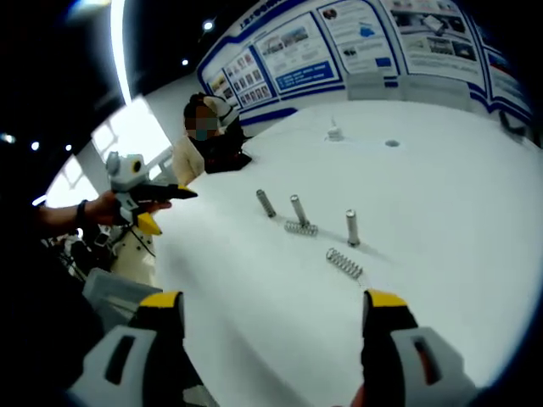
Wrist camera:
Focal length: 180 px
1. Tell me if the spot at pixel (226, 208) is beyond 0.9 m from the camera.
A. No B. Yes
A
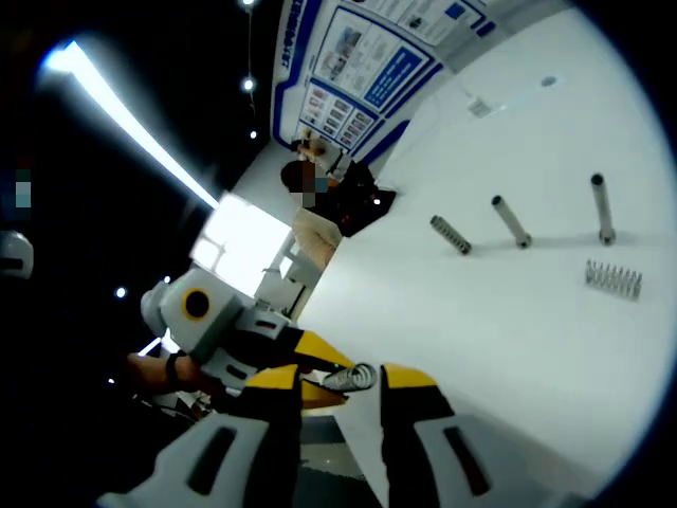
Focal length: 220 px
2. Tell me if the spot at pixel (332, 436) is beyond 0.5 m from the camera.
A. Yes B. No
B
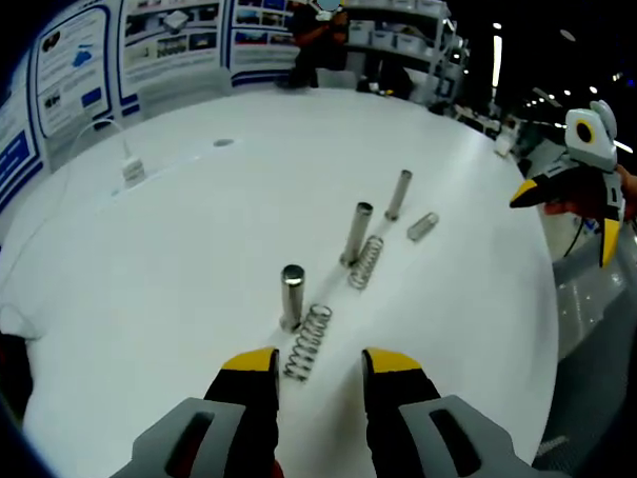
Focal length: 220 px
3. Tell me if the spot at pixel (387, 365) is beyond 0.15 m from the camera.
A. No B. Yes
A
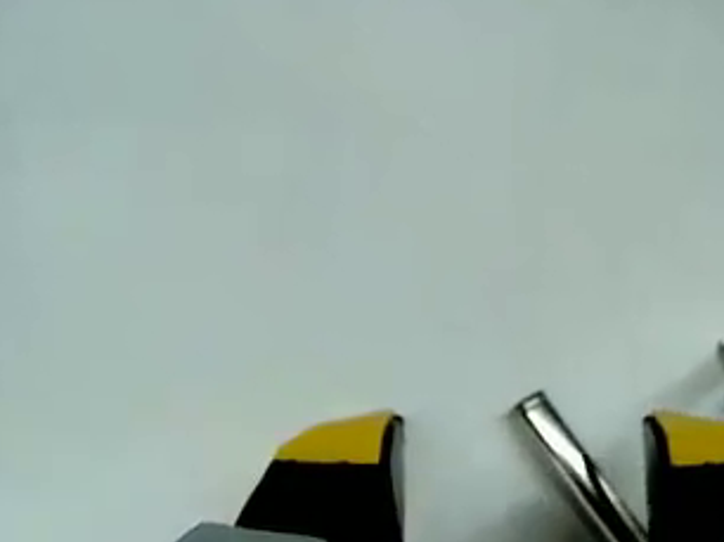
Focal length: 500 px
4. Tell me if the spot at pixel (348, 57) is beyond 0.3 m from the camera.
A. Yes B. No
B
